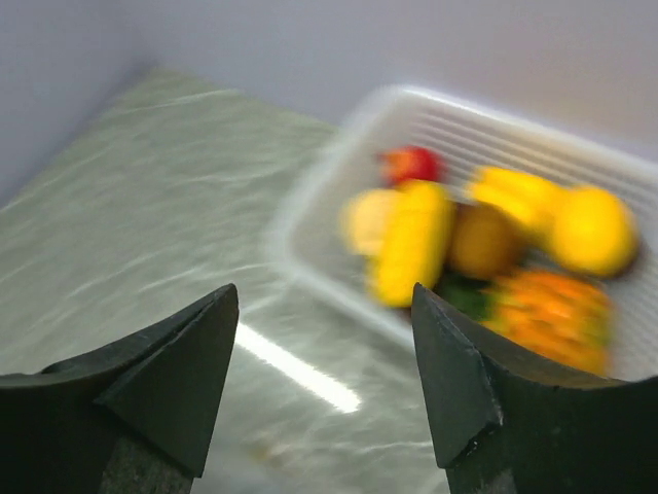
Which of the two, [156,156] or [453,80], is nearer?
[453,80]

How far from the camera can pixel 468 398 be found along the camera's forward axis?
0.268 ft

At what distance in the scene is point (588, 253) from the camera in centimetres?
33.4

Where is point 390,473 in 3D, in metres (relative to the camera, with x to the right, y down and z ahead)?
(0.049, 0.211, 0.370)

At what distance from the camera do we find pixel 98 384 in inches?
2.55

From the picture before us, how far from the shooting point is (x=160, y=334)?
0.096 meters

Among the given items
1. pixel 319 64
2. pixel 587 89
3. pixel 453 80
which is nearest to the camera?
pixel 587 89

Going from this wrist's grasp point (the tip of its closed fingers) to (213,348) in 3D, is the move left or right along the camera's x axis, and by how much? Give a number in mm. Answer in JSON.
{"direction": "left", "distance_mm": 32}

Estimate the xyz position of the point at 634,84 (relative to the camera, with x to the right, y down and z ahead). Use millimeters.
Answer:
(244, -131, 327)

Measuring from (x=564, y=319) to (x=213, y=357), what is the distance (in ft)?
0.940

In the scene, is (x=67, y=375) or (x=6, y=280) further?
(x=6, y=280)

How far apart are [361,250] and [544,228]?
0.561 feet

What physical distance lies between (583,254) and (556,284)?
36 mm

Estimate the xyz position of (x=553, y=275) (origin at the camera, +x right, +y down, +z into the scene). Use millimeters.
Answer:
(183, 26, 340)

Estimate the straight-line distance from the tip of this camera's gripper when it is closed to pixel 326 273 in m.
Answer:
0.308

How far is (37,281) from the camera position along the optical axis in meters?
0.531

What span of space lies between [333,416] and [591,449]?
0.383 m

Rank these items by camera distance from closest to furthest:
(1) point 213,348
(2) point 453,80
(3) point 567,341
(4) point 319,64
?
1. (1) point 213,348
2. (3) point 567,341
3. (2) point 453,80
4. (4) point 319,64

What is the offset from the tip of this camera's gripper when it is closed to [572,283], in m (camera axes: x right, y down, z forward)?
(0.197, 0.013, 0.178)

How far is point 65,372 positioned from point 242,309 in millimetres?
406

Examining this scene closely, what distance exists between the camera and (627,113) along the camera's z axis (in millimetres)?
349

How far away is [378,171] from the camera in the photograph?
0.482 m

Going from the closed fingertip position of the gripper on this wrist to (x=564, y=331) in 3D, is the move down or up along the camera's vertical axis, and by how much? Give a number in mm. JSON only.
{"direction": "down", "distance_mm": 48}

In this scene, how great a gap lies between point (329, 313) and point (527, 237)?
0.219 meters

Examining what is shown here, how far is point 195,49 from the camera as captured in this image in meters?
0.622

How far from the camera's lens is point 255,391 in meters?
0.423

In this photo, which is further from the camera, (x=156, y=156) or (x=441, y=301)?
(x=156, y=156)
